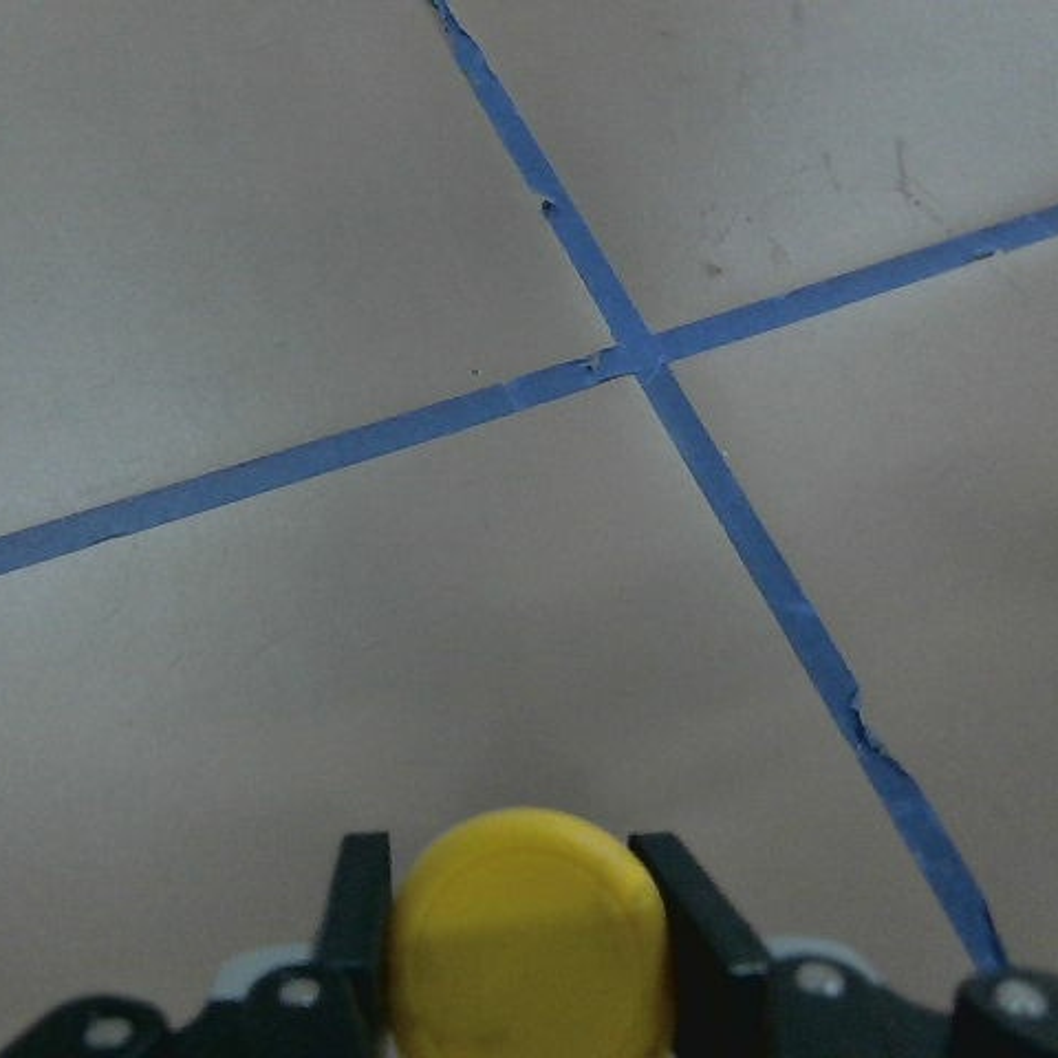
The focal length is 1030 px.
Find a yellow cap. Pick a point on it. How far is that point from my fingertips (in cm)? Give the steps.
Where the fingertips would meet: at (511, 898), depth ≈ 16.0 cm
Yellow cap: at (527, 946), depth ≈ 13.5 cm
Ahead = object depth - fingertip depth = 13.5 - 16.0 = -2.5 cm
Right of the fingertips ≈ 0.0 cm
Down from the fingertips ≈ -0.3 cm
Distance = √(ahead² + right² + down²) = √((-2.5)² + 0.0² + (-0.3)²) = 2.5 cm
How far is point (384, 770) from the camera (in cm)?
23.0
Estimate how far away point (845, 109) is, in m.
0.33
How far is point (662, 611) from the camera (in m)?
0.25
